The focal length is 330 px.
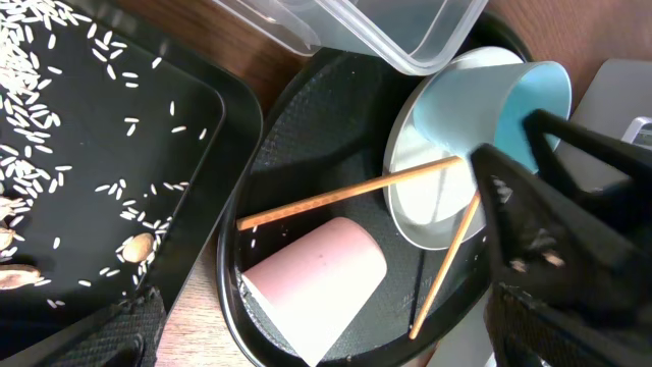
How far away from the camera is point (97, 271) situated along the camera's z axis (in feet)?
0.633

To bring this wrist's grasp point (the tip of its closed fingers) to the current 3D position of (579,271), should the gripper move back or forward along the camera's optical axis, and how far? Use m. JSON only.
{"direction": "forward", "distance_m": 0.040}

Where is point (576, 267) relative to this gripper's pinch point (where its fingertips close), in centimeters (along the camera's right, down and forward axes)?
(10.5, 0.1, 4.1)

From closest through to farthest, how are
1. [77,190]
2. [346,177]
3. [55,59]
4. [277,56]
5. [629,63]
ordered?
[55,59]
[77,190]
[277,56]
[346,177]
[629,63]

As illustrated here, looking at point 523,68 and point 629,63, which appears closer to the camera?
point 523,68

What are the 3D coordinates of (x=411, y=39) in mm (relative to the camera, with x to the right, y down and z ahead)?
(35, -60, 136)

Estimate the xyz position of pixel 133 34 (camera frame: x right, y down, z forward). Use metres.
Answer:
(-0.095, -0.074, 0.162)

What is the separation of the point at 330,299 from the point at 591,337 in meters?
0.162

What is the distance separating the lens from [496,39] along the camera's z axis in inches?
10.56

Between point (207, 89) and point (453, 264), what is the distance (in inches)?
12.86

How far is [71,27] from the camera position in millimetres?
150

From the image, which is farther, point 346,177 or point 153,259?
point 346,177

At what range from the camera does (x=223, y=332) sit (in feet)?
0.848

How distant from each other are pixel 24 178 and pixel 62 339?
14.1 cm

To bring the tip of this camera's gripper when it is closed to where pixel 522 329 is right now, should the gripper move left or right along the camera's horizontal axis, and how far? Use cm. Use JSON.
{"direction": "right", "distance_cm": 4.8}

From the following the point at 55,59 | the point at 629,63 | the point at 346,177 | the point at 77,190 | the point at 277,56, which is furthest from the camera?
the point at 629,63

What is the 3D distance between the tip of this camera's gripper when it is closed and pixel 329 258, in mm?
119

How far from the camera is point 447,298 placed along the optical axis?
40.4cm

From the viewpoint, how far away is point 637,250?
0.129 meters

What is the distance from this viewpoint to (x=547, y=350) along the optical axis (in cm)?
7.0

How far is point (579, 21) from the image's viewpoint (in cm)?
35.4

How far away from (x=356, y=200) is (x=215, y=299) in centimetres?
13.3

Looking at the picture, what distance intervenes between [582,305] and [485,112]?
0.372 ft

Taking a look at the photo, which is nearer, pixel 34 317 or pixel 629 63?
pixel 34 317

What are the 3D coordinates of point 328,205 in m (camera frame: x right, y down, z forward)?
(0.001, 0.016, 0.263)

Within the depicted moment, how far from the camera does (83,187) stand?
17.4 cm

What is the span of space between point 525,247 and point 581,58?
34.4 centimetres
